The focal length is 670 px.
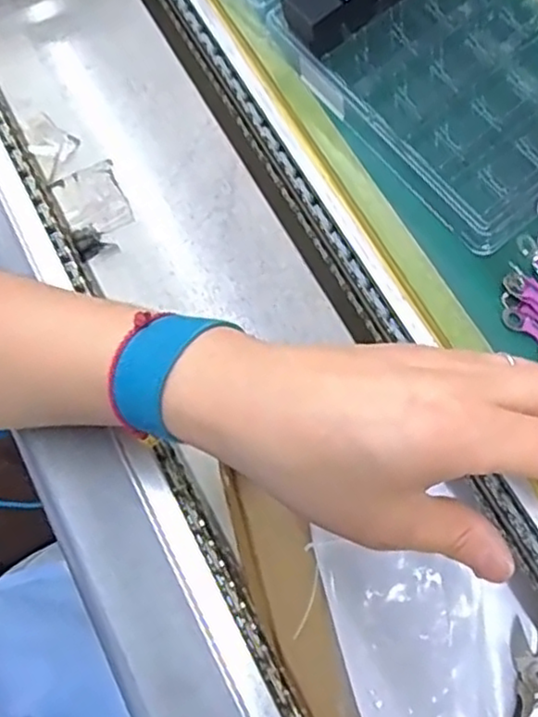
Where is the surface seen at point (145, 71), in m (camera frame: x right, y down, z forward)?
(-0.089, -0.218, 0.526)

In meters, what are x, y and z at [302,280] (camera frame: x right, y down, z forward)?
(0.024, -0.052, 0.444)

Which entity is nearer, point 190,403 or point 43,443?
point 190,403

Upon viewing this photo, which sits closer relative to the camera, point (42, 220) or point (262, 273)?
point (42, 220)

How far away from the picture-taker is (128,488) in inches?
11.72

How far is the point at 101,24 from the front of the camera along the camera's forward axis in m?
0.563

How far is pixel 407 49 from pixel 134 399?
23.2 centimetres

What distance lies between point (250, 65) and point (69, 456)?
23.0 cm

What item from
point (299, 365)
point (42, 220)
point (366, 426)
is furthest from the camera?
point (42, 220)

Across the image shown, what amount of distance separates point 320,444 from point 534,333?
0.140 meters

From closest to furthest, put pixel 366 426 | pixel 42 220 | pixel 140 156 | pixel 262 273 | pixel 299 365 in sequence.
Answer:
pixel 366 426 → pixel 299 365 → pixel 42 220 → pixel 262 273 → pixel 140 156

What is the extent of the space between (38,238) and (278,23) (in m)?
0.168

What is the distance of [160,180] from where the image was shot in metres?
0.489

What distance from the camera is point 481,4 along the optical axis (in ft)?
1.114

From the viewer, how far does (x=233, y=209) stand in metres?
0.477

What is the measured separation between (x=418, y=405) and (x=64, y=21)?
0.516 metres

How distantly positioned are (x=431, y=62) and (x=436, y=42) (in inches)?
0.40

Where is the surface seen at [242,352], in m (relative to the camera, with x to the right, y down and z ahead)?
(-0.008, -0.003, 0.237)

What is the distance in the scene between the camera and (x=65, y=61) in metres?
0.549

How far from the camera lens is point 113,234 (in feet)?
1.569

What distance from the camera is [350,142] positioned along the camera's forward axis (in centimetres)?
34.3

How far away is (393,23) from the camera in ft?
1.159
